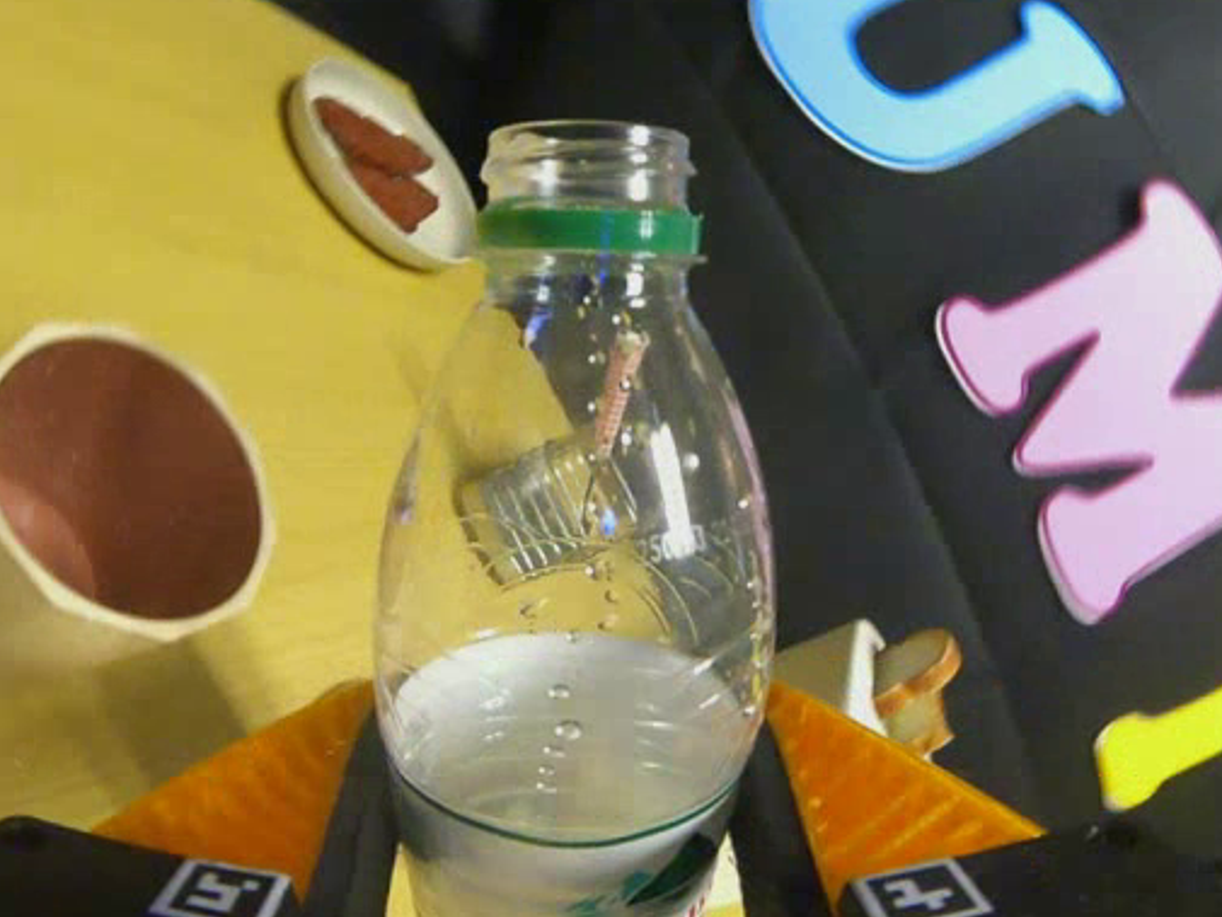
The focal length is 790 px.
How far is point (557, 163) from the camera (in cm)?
9.9
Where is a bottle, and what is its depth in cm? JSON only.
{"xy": [572, 593], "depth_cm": 9.5}
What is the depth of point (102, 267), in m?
0.344
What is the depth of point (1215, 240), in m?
0.519
